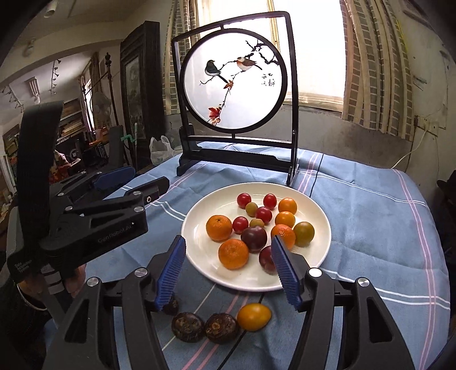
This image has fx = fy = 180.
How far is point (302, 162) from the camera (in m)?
0.52
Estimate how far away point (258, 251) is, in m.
0.27
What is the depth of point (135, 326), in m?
0.04
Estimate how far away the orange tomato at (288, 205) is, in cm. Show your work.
Actual size ≈ 3.6 cm
Opposite edges: (278, 204), (297, 207)
Size in the image = √((297 - 278)² + (207 - 204)²) = 19 px
Depth = focal length · actual size / size in the image = 180 · 3.6 / 19 = 34.1 cm
